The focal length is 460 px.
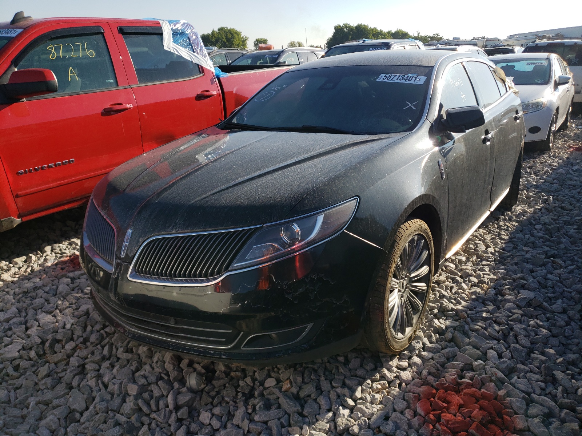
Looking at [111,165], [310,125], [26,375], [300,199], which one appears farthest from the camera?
[111,165]

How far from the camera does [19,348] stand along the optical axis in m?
2.85

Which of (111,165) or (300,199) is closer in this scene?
(300,199)

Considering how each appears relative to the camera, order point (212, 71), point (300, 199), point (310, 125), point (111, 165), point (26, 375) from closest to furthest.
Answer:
1. point (300, 199)
2. point (26, 375)
3. point (310, 125)
4. point (111, 165)
5. point (212, 71)

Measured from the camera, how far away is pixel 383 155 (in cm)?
246

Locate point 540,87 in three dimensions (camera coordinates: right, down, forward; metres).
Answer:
(4.44, -2.32, 8.09)

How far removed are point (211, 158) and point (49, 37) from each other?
2.25 metres

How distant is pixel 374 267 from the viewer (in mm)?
2172

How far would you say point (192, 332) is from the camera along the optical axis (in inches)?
83.3

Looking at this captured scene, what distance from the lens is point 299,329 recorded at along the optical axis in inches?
81.7

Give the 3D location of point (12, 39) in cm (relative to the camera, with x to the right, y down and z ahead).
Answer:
(-227, -145, 370)

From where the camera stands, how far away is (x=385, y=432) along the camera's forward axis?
2.16m

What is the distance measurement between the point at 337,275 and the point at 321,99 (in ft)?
5.59

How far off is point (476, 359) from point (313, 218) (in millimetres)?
1398

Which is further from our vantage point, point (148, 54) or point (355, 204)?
point (148, 54)

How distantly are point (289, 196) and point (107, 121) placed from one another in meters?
2.68

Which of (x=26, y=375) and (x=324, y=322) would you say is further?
(x=26, y=375)

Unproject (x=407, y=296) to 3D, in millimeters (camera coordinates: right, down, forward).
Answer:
(674, 457, 2639)

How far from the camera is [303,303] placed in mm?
2020

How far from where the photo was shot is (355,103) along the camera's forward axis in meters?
3.16

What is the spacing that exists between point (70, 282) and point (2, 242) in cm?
111

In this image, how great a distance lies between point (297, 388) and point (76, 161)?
9.05ft

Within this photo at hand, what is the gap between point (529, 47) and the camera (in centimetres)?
1433
